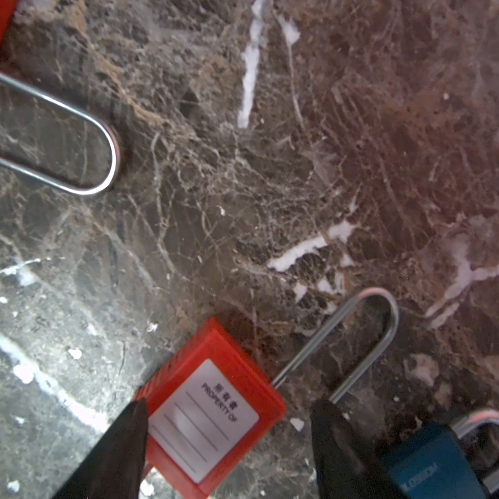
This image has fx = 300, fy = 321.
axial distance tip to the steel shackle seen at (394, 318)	3.9 cm.
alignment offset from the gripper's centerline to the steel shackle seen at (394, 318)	Right 7.3 cm and up 0.4 cm.
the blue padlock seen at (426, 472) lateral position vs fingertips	Right 7.9 cm.
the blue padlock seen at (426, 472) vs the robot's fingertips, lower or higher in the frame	Lower.
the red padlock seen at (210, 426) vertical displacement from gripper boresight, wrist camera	Down 1.0 cm.
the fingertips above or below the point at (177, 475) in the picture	Above.
